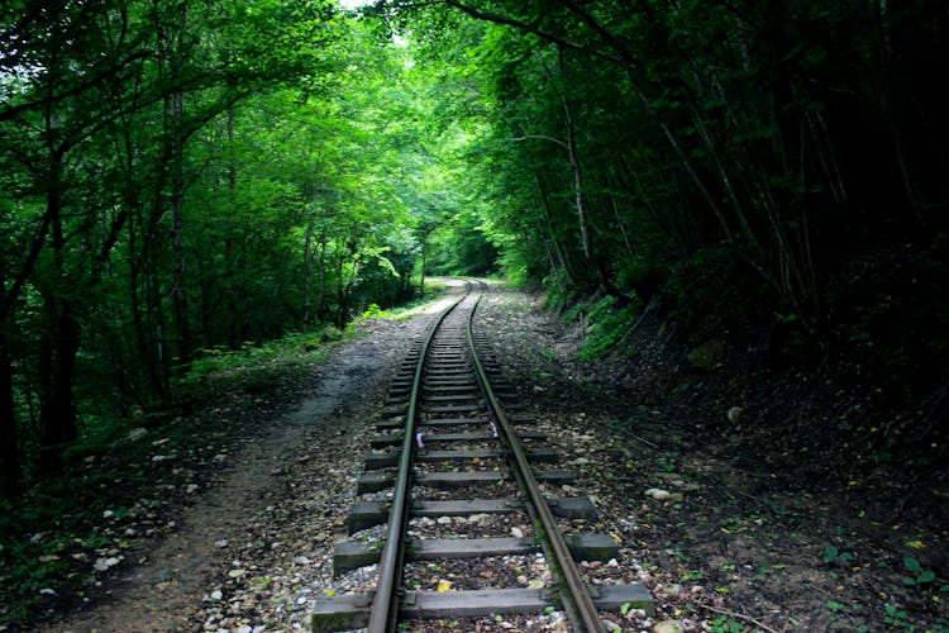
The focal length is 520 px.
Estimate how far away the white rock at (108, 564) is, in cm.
384.0
